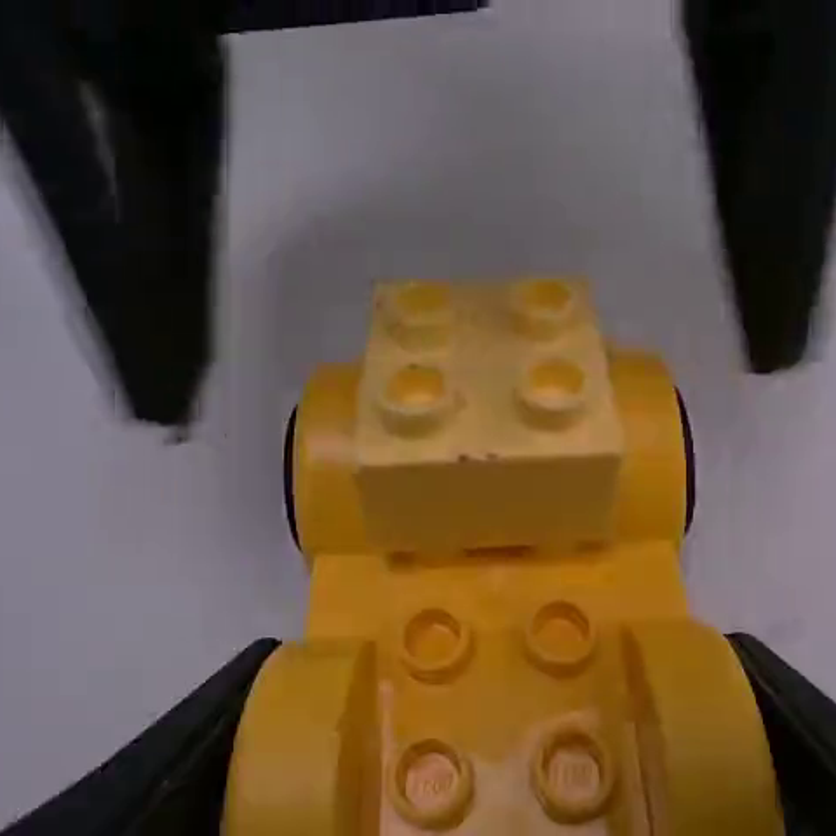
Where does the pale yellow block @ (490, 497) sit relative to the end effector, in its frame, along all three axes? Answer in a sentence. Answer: To bring the fingertips to the pale yellow block @ (490, 497), the gripper must move 0.3 centimeters to the left, 2.7 centimeters up and 0.3 centimeters forward.
